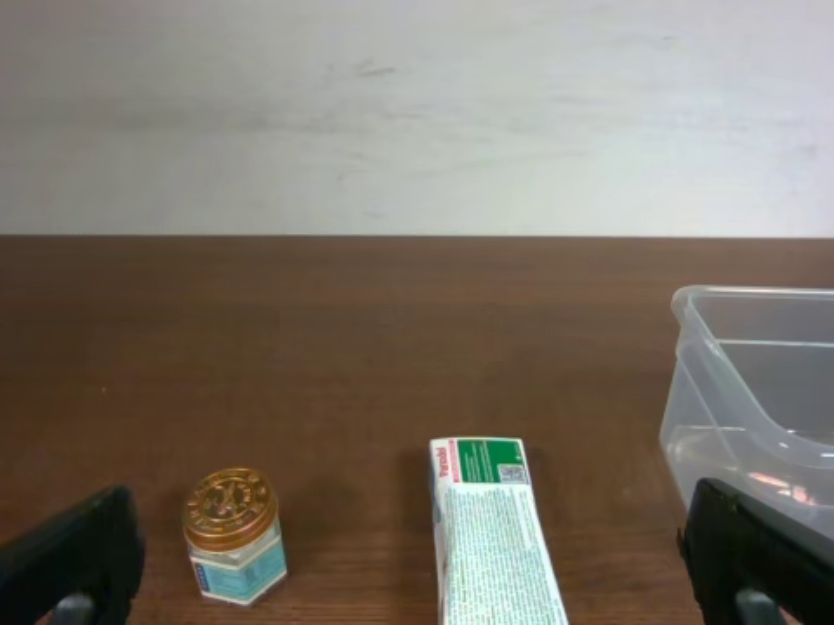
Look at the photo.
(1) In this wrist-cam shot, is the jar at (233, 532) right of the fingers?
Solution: no
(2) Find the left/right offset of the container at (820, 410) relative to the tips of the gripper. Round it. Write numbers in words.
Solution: right: twenty-five centimetres
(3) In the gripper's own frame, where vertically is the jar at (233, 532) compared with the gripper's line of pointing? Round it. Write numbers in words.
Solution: down: eleven centimetres
